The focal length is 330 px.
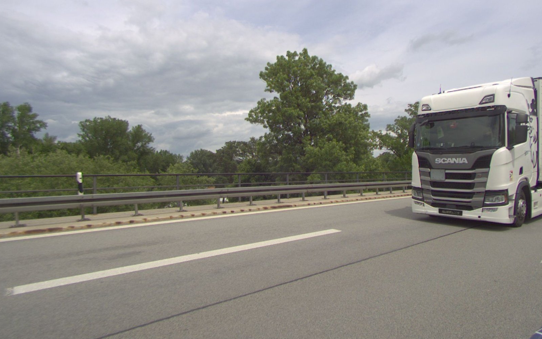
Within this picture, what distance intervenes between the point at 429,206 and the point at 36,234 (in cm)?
969

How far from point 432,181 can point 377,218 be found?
179 centimetres

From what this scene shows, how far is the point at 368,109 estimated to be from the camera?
1504 inches

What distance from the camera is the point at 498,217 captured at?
794 cm

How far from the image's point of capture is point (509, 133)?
7913mm

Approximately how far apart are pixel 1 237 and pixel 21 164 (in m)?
27.1

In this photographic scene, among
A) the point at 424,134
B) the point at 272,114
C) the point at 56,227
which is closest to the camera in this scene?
the point at 56,227

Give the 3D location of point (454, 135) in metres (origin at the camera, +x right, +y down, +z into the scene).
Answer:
(5.62, -0.99, 10.12)

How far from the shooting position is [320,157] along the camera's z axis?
3113 cm

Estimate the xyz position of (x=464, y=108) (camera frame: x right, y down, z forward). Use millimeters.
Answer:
(5064, -1538, 8650)

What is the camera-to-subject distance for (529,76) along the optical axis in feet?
29.7

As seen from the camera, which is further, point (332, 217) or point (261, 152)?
point (261, 152)

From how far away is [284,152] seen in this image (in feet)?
105

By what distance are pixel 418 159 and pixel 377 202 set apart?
4.01 metres

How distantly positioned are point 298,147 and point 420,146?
78.3 feet

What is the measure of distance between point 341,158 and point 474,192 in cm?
2099

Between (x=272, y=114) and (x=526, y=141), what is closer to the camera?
(x=526, y=141)

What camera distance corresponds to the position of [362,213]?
1035 centimetres

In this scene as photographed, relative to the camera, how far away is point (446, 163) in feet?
29.1

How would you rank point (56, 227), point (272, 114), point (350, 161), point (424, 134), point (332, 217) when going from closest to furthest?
point (56, 227), point (332, 217), point (424, 134), point (350, 161), point (272, 114)

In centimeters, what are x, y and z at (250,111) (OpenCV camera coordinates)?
(-239, -663, 3981)

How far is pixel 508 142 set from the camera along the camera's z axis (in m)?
7.90

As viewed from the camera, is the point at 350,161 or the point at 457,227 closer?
the point at 457,227
